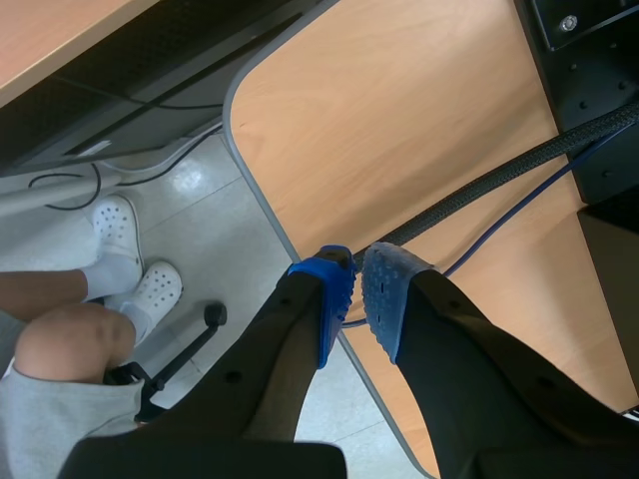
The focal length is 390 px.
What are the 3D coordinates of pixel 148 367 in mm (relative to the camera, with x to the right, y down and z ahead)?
(-572, 397, 1281)

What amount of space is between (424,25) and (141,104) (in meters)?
0.426

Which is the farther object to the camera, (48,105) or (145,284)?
(145,284)

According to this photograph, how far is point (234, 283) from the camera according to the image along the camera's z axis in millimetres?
1191

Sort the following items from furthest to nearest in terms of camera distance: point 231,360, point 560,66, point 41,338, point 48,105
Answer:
point 41,338, point 48,105, point 560,66, point 231,360

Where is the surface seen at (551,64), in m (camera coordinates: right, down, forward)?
(0.176, -0.140, 0.298)

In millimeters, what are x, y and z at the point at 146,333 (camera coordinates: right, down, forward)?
(-510, 252, 1130)

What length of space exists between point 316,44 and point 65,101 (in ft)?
1.082

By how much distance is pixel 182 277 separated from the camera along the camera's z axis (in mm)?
1189

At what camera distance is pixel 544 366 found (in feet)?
0.222

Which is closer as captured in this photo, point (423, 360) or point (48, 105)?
point (423, 360)

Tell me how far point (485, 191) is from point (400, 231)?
0.236 ft

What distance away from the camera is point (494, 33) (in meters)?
0.300

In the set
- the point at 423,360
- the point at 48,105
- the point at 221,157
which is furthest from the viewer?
the point at 221,157

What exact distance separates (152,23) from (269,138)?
0.206 metres

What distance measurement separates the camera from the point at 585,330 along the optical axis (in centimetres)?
37.1

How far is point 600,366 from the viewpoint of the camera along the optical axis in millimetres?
383

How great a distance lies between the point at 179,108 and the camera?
2.226 ft

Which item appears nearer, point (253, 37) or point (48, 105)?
point (48, 105)

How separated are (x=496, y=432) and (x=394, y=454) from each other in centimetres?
145.5

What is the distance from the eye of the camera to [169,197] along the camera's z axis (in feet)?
3.685

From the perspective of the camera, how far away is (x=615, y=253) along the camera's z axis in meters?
0.307

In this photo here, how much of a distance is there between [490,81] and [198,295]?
1.070 metres
